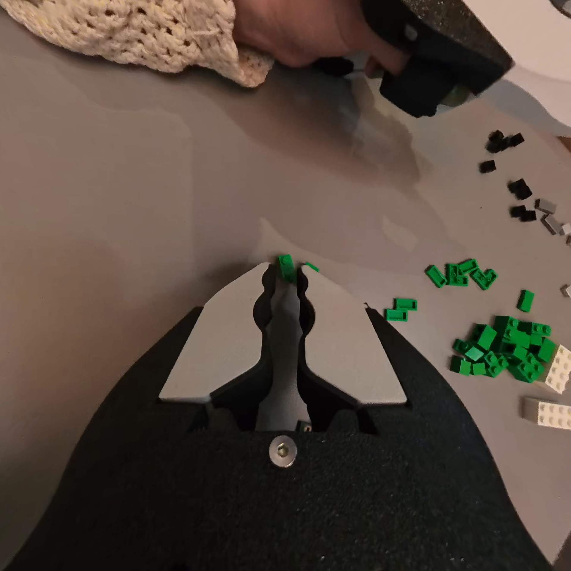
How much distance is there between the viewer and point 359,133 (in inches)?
6.90

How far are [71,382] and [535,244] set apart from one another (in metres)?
0.337

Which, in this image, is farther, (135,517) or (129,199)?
(129,199)

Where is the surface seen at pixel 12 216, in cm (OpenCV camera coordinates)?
(-15.4, -3.9, 13.5)

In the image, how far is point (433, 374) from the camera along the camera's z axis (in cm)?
7.0

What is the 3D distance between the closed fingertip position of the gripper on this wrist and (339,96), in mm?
138

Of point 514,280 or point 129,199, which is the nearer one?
point 129,199

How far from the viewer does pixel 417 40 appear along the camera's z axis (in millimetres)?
86

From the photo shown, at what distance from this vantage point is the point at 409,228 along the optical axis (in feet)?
0.577

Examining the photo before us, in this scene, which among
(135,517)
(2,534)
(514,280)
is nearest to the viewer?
(135,517)

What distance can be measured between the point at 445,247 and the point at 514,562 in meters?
0.179

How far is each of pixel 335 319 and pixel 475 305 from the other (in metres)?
0.153

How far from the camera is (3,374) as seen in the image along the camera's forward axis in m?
0.129

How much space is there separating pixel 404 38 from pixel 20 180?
0.204 metres

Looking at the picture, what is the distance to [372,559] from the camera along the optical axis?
0.122 feet

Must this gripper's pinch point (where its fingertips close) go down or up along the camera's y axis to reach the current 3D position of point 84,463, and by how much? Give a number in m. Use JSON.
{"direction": "down", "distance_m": 0.047}

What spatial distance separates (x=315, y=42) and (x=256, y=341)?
0.485ft

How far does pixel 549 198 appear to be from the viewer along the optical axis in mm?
198

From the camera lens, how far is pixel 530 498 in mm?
173

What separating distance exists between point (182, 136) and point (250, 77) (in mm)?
60

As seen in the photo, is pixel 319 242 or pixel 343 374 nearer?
pixel 343 374

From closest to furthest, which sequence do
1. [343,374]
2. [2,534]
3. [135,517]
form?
[135,517], [343,374], [2,534]

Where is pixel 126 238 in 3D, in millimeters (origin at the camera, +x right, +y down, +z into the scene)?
(-96, -28, 145)

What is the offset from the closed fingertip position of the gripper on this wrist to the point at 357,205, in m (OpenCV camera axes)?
(0.051, -0.047, 0.027)

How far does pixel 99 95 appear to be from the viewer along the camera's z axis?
148 mm

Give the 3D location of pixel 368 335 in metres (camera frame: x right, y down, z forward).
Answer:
(0.028, 0.017, 0.082)

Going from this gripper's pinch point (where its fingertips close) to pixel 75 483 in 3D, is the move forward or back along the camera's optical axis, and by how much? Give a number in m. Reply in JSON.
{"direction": "back", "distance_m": 0.096}
